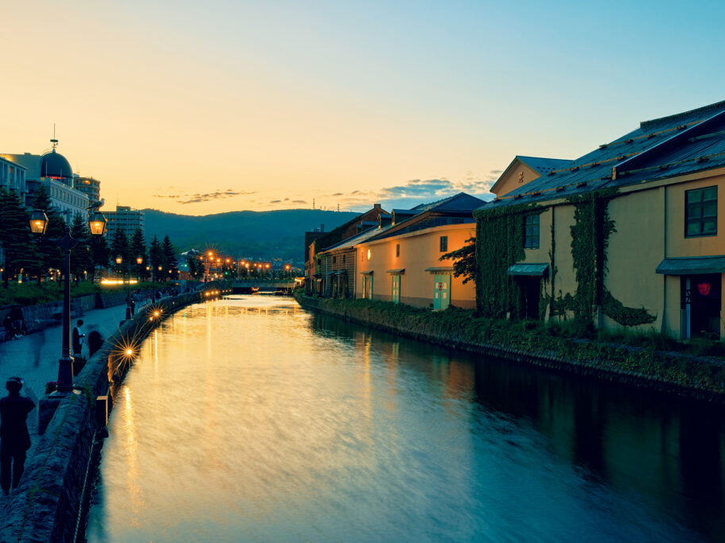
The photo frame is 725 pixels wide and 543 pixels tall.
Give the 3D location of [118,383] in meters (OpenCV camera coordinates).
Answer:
(-9.13, 4.21, 19.94)

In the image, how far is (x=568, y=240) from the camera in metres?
25.8

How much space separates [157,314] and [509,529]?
44.4 metres

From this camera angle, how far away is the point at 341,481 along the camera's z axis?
10539 millimetres

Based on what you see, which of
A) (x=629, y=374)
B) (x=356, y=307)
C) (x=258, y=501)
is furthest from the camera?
(x=356, y=307)

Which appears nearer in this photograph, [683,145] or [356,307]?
[683,145]

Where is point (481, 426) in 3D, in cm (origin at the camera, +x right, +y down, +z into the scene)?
(326, 427, 1489)

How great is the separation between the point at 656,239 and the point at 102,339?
2131 centimetres

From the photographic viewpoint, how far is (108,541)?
7.93 m

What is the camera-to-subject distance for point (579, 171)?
29536 mm

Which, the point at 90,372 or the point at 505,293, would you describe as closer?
the point at 90,372

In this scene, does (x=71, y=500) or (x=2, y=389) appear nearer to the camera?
(x=71, y=500)

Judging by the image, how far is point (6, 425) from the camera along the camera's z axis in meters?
8.09

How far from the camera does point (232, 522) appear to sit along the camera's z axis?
28.3 ft

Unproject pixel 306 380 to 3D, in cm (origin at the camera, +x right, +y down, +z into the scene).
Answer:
(-221, 432, 2128)

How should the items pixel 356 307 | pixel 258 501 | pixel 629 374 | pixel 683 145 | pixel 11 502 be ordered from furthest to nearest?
pixel 356 307 > pixel 683 145 > pixel 629 374 > pixel 258 501 > pixel 11 502

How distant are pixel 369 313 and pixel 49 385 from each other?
115 feet

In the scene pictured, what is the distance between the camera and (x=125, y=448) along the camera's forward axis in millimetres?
12320

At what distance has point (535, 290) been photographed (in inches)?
1198

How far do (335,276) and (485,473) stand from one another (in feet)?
184

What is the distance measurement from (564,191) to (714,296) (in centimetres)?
919

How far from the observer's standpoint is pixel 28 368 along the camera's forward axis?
689 inches

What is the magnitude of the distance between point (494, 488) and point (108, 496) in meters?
7.15
